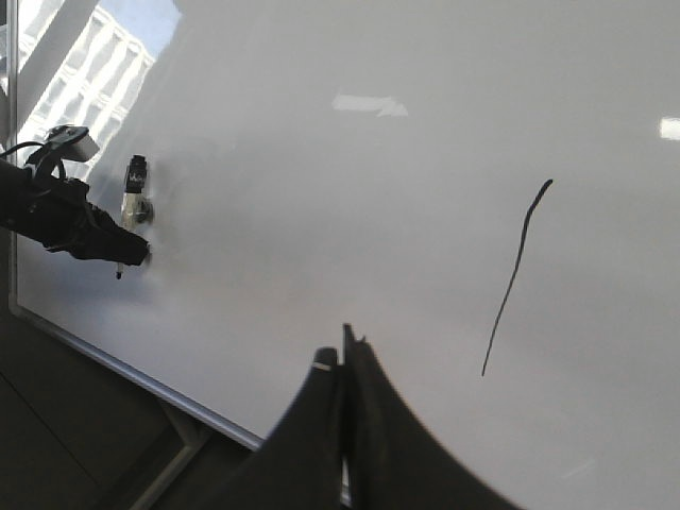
From the viewpoint of this photo, the spot at pixel (72,138) is 51 centimeters away.
The spot at pixel (437,388) lies at roughly 42 centimeters from the camera.
Comparing the spot at pixel (105,264) with the spot at pixel (406,125), the object at greater depth is the spot at pixel (105,264).
Measured point to point, the spot at pixel (302,169) and the spot at pixel (651,329) are 29 centimeters apart.
Taking depth into account, the spot at pixel (72,138) and the spot at pixel (105,264) are 19 centimeters apart.
Going straight from the spot at pixel (437,388) to the spot at pixel (63,475) covers 99 centimeters.
Weighing the spot at pixel (302,169) against the spot at pixel (651,329) for camera distance, the nearer is the spot at pixel (651,329).
The photo places the spot at pixel (63,475) at a depth of 108 centimeters.
